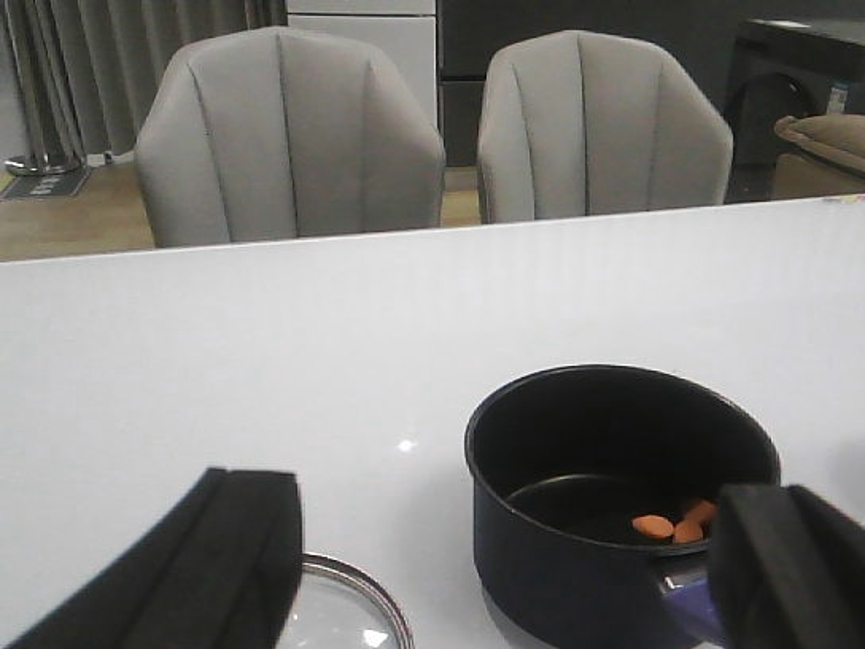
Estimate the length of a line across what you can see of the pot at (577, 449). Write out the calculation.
Physical size ≈ 17.0 cm
Opposite edges: (553, 645), (652, 372)
Size in the image = √((652 - 553)² + (645 - 372)²) = 290 px
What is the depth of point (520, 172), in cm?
135.7
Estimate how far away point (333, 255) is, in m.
0.878
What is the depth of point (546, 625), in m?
0.407
